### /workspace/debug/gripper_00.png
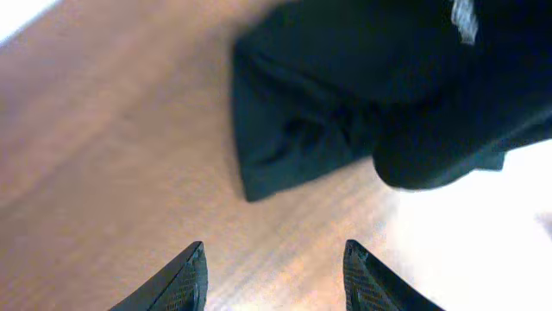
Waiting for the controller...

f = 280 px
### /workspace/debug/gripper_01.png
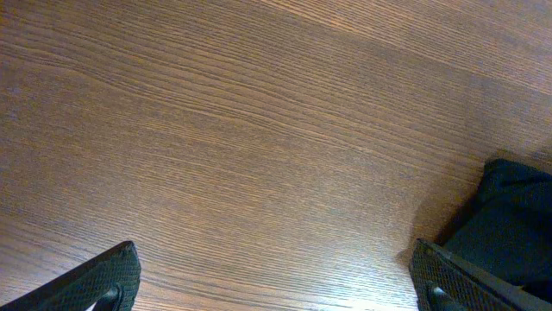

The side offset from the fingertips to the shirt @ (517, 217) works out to 24.0 centimeters to the right.
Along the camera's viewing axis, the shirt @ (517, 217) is 27.5 centimeters out.
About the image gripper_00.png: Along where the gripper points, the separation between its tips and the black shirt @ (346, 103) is 27.2 centimeters.
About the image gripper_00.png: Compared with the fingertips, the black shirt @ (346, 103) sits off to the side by 8.7 centimeters to the right.
